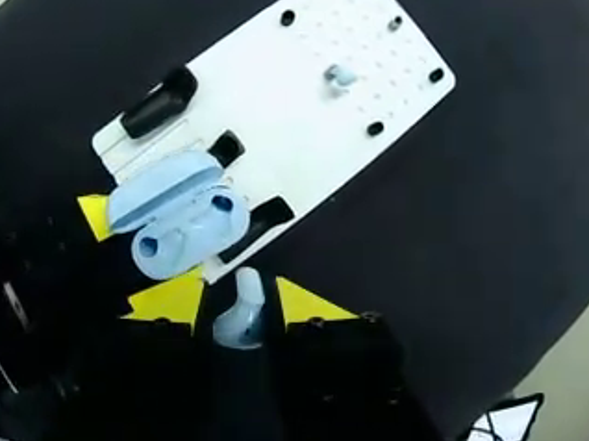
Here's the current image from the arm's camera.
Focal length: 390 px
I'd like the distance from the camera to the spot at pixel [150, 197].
129 mm.

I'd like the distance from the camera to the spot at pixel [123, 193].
128 mm.

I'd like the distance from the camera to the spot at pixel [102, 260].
149 mm.

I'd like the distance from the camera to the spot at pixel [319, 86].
312 mm.

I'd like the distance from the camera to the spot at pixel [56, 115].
288 mm.

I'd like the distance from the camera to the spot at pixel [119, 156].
294 mm.

